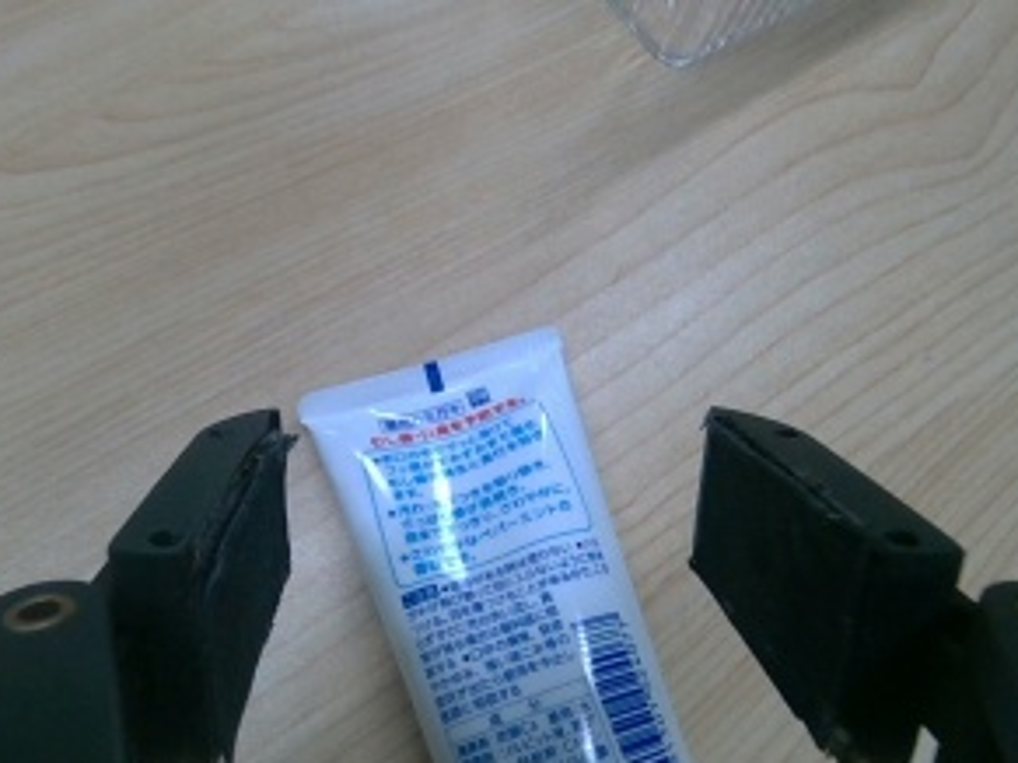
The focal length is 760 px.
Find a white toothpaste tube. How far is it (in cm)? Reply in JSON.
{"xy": [453, 439], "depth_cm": 16.5}
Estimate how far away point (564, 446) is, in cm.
15.8
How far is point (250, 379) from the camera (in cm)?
17.7
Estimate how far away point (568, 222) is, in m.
0.19
